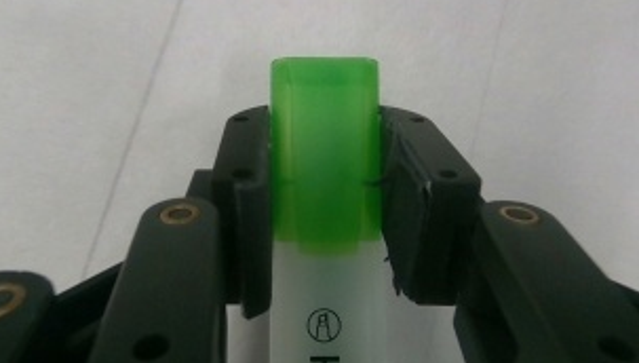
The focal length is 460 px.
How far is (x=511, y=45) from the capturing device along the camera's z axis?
0.452 feet

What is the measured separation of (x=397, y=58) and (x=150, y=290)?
3.92 inches

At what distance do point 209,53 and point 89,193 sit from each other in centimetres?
5.1

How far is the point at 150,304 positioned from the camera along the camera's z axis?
58 millimetres

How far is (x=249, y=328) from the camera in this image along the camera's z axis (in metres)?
0.119

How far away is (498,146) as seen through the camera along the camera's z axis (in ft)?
0.433

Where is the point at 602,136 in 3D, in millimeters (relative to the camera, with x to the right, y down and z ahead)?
(81, -13, 136)

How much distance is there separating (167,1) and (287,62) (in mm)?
54

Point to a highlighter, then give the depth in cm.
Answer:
[323,163], 10.2 cm

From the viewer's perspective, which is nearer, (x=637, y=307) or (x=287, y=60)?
(x=637, y=307)

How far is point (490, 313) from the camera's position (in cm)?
8.0

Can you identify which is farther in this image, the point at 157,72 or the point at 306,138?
the point at 157,72

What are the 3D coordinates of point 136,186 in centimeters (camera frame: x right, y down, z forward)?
(-5.0, 0.1, 12.1)

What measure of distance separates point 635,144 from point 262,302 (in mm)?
118

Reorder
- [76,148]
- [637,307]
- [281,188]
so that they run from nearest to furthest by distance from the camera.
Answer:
1. [637,307]
2. [281,188]
3. [76,148]

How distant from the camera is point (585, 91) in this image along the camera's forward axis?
0.138 metres

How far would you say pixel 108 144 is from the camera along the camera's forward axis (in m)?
0.123

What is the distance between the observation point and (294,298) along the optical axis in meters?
0.102
